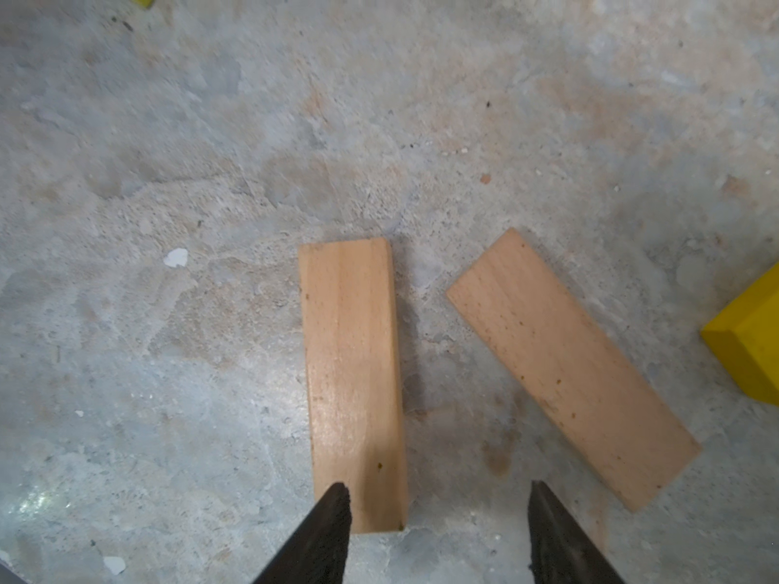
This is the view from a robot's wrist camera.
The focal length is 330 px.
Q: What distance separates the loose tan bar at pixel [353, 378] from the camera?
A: approx. 10.8 centimeters
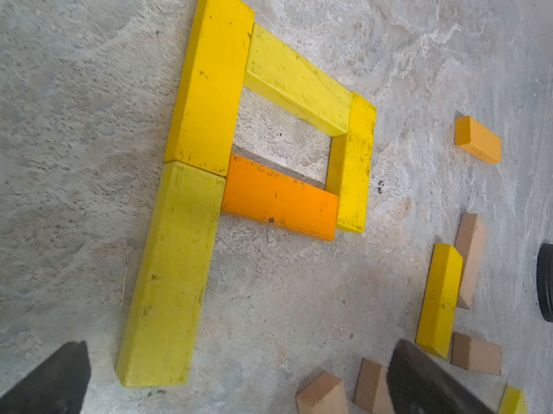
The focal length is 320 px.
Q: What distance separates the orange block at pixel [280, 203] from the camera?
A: approx. 17.2 centimeters
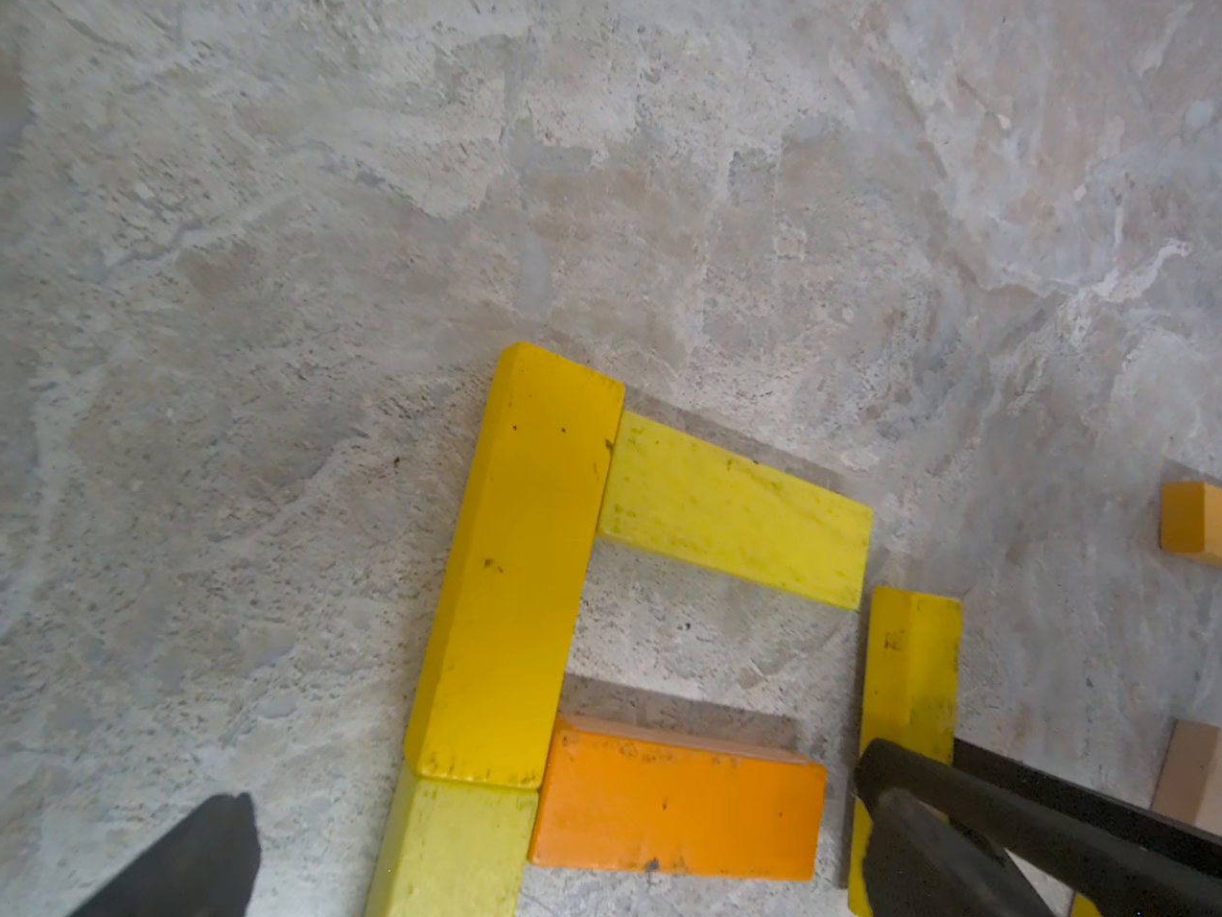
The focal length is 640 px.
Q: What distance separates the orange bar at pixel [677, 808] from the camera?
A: approx. 15.3 centimeters
